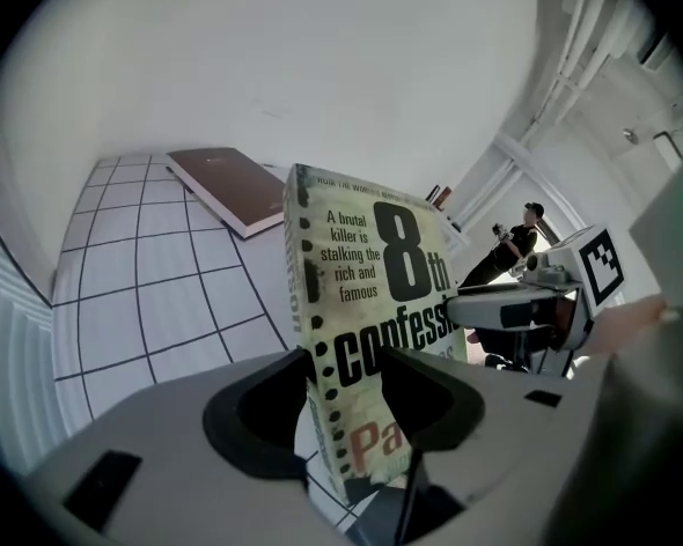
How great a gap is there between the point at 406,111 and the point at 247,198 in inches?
28.62

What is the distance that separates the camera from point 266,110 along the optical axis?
11.41 inches

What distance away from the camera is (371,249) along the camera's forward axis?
11.9cm

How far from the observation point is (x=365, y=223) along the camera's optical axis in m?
0.119

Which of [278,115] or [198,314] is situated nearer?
[198,314]

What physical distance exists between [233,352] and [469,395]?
0.171m

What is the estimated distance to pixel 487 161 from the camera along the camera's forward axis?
1.757 metres

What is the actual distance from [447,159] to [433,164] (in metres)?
0.231

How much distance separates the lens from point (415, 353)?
7.9 centimetres

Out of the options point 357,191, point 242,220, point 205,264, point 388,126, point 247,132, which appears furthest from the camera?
point 388,126

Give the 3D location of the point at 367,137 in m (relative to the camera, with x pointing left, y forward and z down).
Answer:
(-0.097, 0.535, -0.497)

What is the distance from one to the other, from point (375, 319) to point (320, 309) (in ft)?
0.140

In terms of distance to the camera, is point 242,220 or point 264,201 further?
point 264,201

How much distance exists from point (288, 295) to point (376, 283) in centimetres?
12.5

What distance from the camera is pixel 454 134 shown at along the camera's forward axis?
2.847 feet

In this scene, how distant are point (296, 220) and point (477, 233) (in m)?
3.092

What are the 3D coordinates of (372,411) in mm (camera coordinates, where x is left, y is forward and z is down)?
(-22, 104, 97)

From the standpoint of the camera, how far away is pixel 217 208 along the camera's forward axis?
20.4 cm

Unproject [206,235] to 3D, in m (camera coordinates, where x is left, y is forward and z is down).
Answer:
(0.173, 0.189, -0.047)

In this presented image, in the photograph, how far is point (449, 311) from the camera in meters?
0.143

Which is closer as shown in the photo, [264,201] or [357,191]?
[357,191]

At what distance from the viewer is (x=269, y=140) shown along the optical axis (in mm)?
355

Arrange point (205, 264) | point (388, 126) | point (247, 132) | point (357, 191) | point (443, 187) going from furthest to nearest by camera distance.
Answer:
point (443, 187)
point (388, 126)
point (247, 132)
point (205, 264)
point (357, 191)
